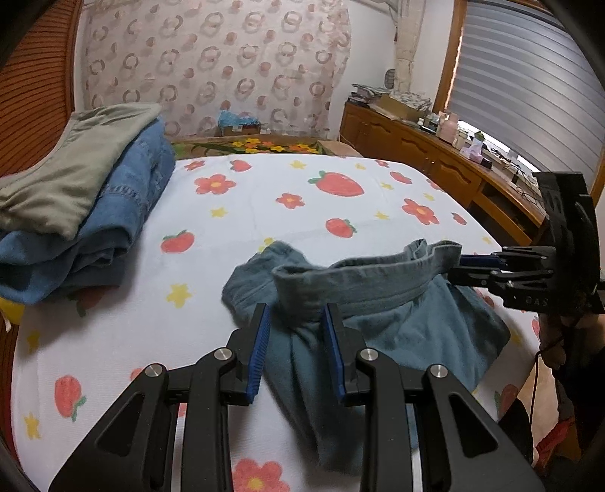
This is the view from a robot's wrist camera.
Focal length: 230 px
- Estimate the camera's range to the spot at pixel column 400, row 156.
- Roughly 1.421m.
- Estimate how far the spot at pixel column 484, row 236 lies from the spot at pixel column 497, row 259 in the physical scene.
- approx 0.222m
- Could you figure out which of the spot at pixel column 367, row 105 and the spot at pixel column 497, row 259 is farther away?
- My answer is the spot at pixel column 367, row 105.
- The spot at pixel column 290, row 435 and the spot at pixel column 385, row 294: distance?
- Close to 0.103m.
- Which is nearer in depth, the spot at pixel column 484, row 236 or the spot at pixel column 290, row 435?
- The spot at pixel column 290, row 435, I think.
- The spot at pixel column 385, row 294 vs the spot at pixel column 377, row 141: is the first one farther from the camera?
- no
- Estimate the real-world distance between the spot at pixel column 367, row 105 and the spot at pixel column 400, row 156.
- Close to 0.592m.
